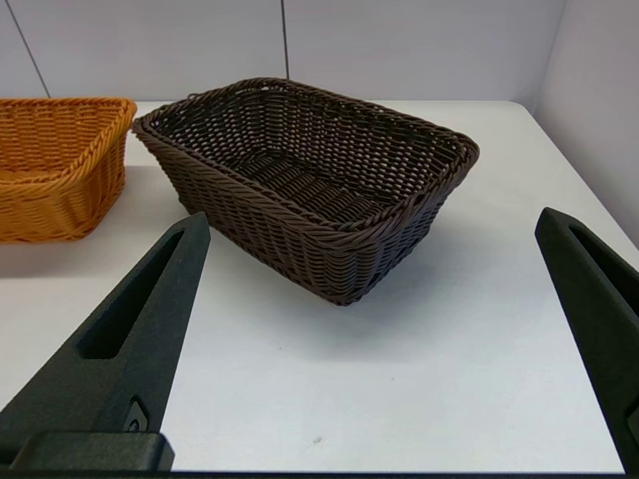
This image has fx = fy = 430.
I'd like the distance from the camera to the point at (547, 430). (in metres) Around 0.268 metres
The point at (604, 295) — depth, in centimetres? Around 9.0 centimetres
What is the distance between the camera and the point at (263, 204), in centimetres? Around 32.3 centimetres
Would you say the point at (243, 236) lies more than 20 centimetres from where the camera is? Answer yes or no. Yes
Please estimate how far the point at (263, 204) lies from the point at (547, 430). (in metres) Around 0.245 metres
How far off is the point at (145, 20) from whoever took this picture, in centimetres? Around 64.8 centimetres
